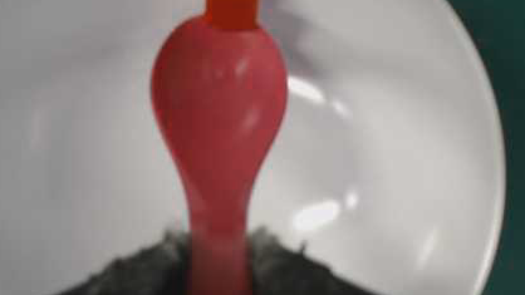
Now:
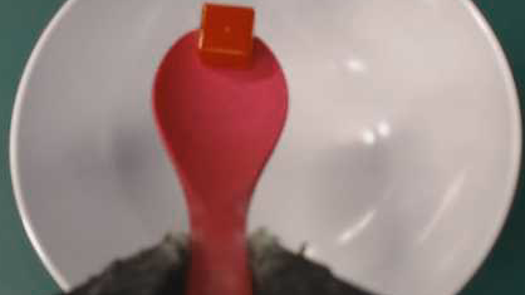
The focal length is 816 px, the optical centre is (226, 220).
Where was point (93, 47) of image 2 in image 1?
[39, 27]
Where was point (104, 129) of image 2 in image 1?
[51, 117]
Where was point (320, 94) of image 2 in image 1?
[304, 78]
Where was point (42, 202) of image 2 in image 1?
out of view
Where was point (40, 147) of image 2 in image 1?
out of view
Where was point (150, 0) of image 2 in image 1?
out of view
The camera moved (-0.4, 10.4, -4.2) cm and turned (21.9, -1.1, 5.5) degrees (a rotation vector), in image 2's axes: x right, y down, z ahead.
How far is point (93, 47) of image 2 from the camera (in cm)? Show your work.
Match in image 1: (39, 27)
Lens distortion: small
Without the rotation = (39, 27) rotated by (-21.9, 1.1, -5.5) degrees = (55, 361)
Parallax in y = 361 − 47 = 314 px
Pixels from centre = 361 − 220 = 141 px
Depth = (focal length × move down − pixels from centre × move ahead) / parallax = (816 × 10.4 − 141 × (-4.2)) / 314 = (8486.4 − (-592.2)) / 314 = 9078.6 / 314 = 28.9 cm
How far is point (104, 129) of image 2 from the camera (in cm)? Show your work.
Match in image 1: (51, 117)
Lens distortion: small
Without the rotation = (51, 117) rotated by (-21.9, 1.1, -5.5) degrees = (69, 451)
Parallax in y = 451 − 129 = 322 px
Pixels from centre = 451 − 220 = 231 px
Depth = (focal length × move down − pixels from centre × move ahead) / parallax = (816 × 10.4 − 231 × (-4.2)) / 322 = (8486.4 − (-970.2)) / 322 = 9456.6 / 322 = 29.4 cm
